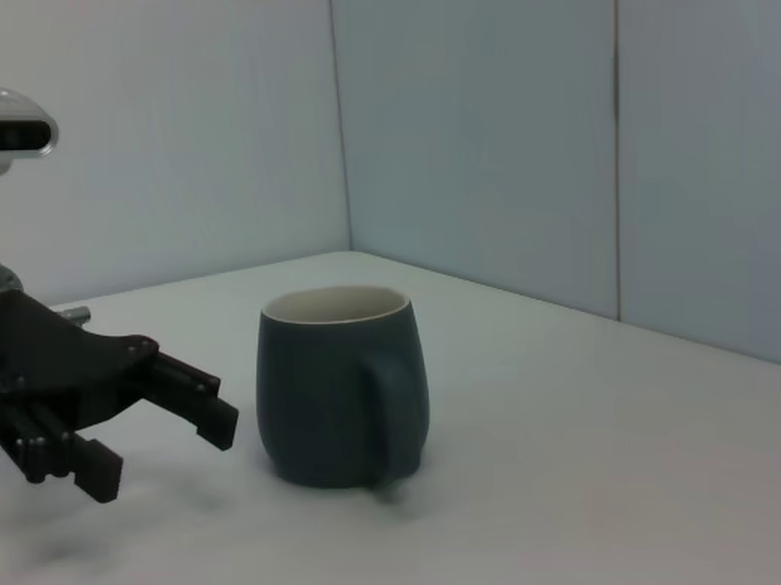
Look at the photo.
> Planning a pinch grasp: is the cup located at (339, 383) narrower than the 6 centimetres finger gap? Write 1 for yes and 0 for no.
0
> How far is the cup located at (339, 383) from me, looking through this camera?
44.2 centimetres.
